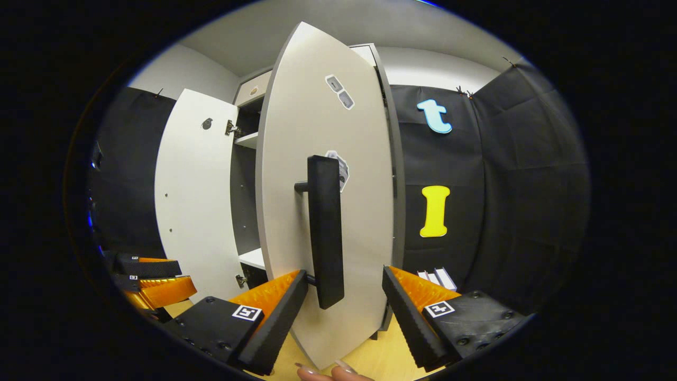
The additional distance from the camera to pixel (230, 161), beyond pixel (194, 196), is 12.5 cm.
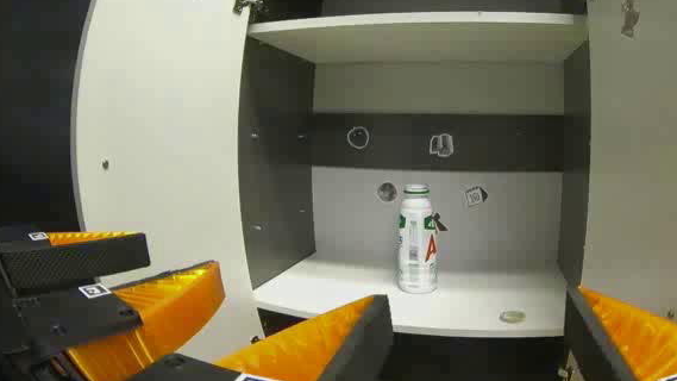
The additional distance from the camera to pixel (538, 375), beyond pixel (218, 104), is 9.9 cm.
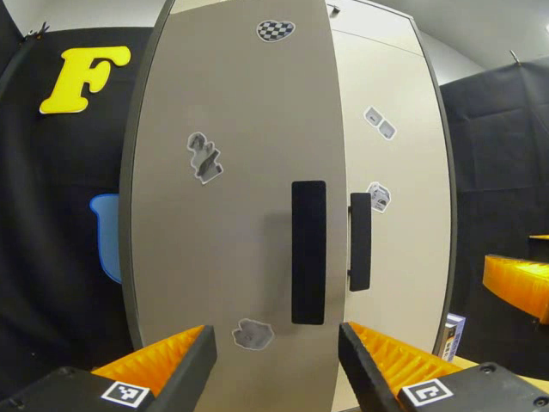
The additional distance from the camera to pixel (434, 33), beyond pixel (116, 202), is 79.1 cm.
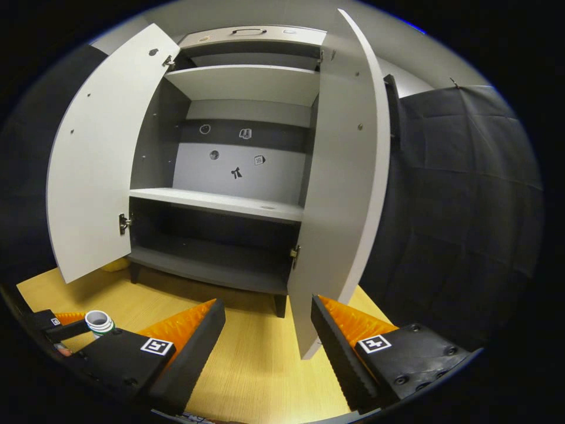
The additional distance from the camera to pixel (233, 237), beyond pixel (264, 78), is 26.6 cm.
